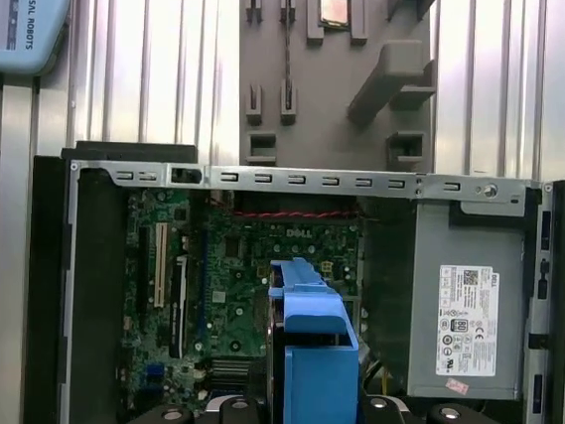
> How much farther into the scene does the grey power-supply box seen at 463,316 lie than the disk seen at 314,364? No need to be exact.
17 cm
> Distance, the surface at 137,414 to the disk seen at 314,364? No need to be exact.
36 cm
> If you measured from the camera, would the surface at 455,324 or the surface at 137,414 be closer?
The surface at 455,324
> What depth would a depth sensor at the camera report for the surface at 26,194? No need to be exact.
43 cm
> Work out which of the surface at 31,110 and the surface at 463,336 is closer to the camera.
The surface at 463,336
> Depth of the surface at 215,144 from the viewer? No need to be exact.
43 cm
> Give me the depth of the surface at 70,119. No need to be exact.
43 cm
